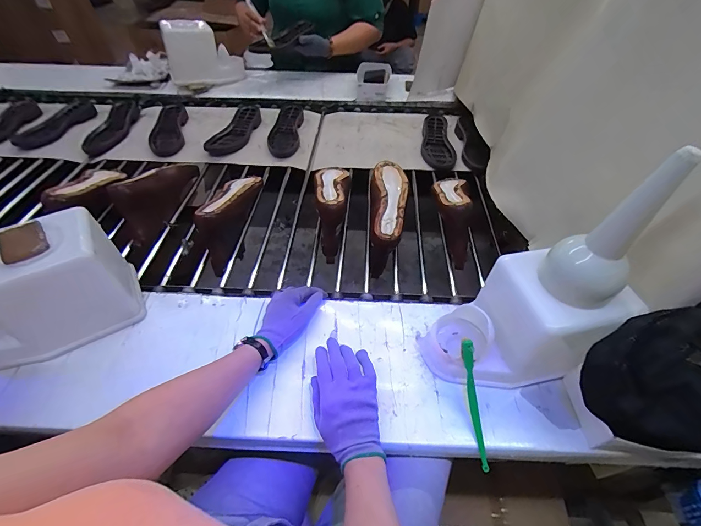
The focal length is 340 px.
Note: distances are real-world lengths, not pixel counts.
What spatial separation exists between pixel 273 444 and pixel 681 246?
569mm

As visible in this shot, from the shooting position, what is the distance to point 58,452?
269 mm

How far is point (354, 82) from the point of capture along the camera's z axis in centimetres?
133.0

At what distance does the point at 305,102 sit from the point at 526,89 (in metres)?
0.744

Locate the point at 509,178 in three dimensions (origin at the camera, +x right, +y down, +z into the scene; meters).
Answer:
(0.324, -0.172, 0.687)

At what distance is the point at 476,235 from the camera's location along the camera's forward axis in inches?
38.64

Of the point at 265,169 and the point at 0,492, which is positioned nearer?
the point at 0,492

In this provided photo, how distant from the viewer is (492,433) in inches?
18.59

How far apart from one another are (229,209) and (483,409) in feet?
2.085

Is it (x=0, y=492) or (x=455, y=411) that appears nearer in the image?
(x=0, y=492)

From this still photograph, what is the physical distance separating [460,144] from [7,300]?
3.578 ft

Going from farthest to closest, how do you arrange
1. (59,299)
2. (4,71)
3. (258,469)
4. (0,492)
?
(4,71) → (258,469) → (59,299) → (0,492)

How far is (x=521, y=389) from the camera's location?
0.512 metres

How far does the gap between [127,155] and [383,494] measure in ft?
3.440

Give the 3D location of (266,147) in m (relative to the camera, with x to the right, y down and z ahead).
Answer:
(-0.255, -0.348, 1.020)

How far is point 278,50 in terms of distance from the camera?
4.001 feet

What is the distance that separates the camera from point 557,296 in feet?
1.412

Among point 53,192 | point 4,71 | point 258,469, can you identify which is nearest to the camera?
point 258,469

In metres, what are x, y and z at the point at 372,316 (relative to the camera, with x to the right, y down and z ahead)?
(0.038, 0.093, 0.593)

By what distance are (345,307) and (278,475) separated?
285 millimetres

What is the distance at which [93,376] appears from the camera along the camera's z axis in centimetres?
54.7

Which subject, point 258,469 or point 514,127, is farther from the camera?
point 514,127

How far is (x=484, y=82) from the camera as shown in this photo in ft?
3.348
